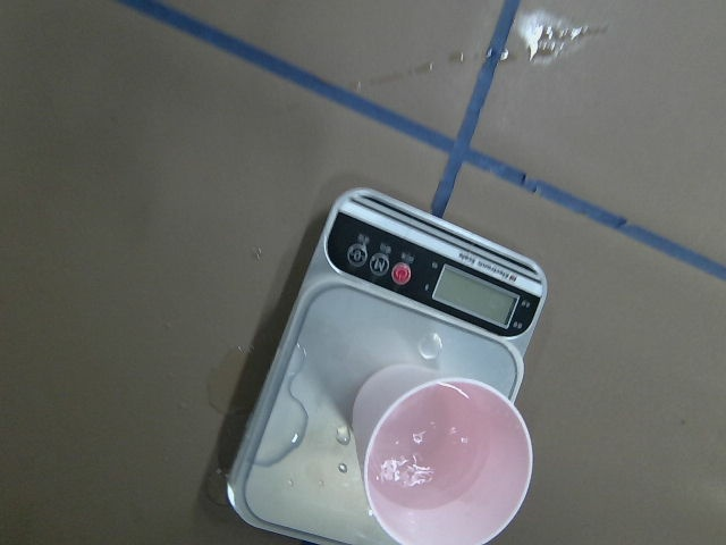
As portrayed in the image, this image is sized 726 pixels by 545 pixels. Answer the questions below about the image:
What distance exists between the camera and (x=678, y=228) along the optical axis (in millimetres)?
377

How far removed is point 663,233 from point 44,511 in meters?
0.44

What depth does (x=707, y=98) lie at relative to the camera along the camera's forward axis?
375 mm

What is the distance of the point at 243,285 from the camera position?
12.75 inches

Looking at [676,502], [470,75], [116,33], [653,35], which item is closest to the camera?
[116,33]

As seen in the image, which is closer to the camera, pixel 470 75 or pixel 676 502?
pixel 470 75

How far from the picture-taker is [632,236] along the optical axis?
1.216 ft

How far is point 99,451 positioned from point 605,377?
33.5cm

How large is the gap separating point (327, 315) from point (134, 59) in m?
0.18

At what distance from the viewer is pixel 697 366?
1.269 ft

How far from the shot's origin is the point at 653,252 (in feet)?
1.23

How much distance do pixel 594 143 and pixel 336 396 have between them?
243 mm

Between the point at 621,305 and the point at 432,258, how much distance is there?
0.494 feet

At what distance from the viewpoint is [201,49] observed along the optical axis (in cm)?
31.1

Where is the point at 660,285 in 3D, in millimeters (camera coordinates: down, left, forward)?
(7, -213, 377)

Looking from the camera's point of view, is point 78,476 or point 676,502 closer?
point 78,476

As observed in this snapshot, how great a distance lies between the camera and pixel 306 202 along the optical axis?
12.92 inches

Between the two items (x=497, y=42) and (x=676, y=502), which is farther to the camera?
(x=676, y=502)

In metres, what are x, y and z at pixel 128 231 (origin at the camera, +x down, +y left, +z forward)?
(-0.026, 0.138, 0.310)

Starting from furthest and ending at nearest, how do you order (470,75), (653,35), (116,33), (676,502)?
(676,502), (653,35), (470,75), (116,33)

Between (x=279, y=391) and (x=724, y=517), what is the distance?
358 mm

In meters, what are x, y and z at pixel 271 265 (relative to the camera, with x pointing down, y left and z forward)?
(-0.007, 0.057, 0.327)

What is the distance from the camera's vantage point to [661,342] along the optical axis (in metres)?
0.38
